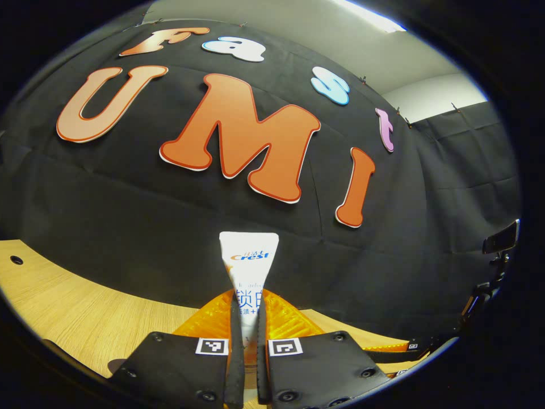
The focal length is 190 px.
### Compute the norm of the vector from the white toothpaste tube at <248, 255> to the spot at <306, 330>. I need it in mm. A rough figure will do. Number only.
68

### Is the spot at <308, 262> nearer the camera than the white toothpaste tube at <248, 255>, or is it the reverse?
white toothpaste tube at <248, 255>

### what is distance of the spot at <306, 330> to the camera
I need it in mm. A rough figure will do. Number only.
69

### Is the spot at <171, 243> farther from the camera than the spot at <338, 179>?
no

